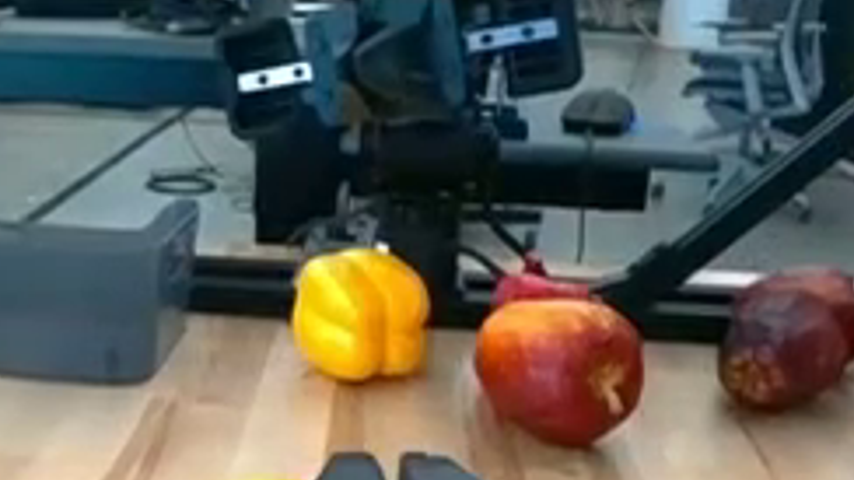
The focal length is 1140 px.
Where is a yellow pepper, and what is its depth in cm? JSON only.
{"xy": [362, 296], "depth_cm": 64.6}
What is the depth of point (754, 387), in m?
0.636
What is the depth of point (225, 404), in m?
0.627
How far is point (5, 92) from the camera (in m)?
1.109
